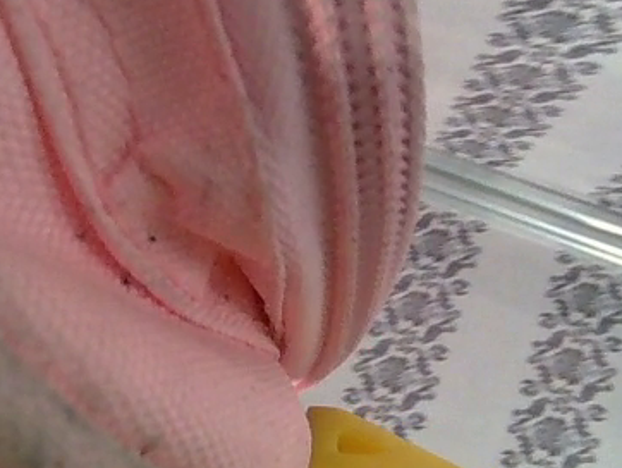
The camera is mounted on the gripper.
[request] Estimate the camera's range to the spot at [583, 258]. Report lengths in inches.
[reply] Along the camera's viewing axis, the spot at [583, 258] is 24.1 inches out.
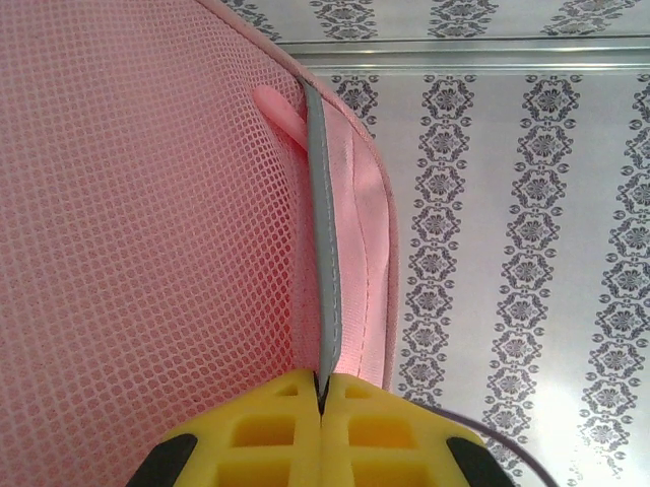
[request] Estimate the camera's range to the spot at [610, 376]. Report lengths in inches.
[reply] Along the camera's viewing axis, the spot at [610, 376] is 22.8 inches out.
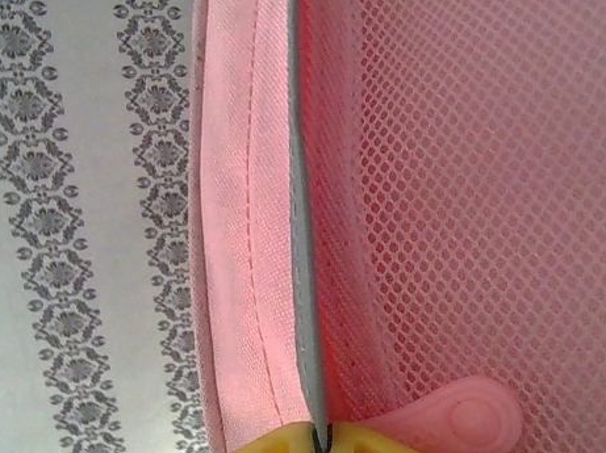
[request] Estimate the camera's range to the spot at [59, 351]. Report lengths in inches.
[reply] Along the camera's viewing axis, the spot at [59, 351] is 23.3 inches out.
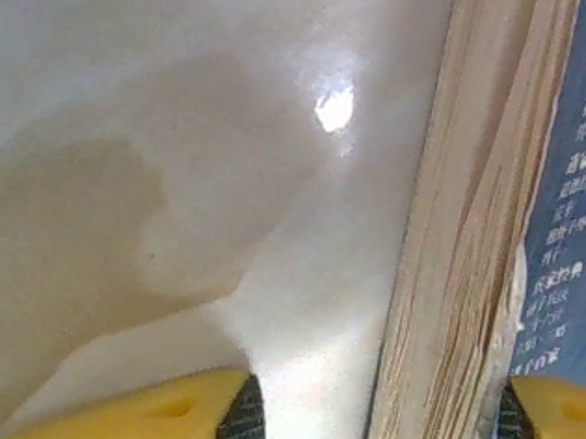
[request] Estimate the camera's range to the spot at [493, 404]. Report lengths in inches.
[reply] Along the camera's viewing axis, the spot at [493, 404] is 3.9 inches out.
